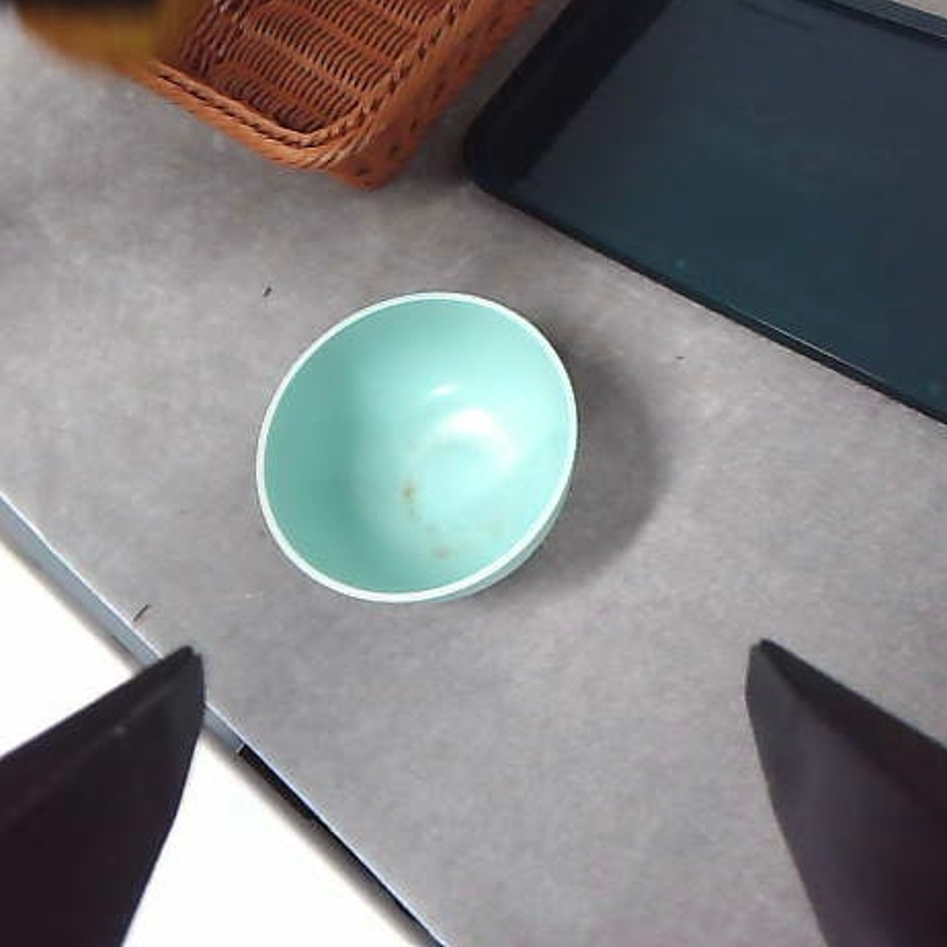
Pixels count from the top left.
Input: Based on this wrist cam shot, is the black tray at (829, 169) left of where the TCP is now? (Y/N)
Output: N
Input: If the hand keeps moving straight where it points, how far until the fingertips are level with the black tray at (829, 169)? (in m) Round it. Use a full sentence.
Output: The forward offset of the black tray at (829, 169) from the gripper's fingertips along the gripper's pointing direction is 0.30 m.
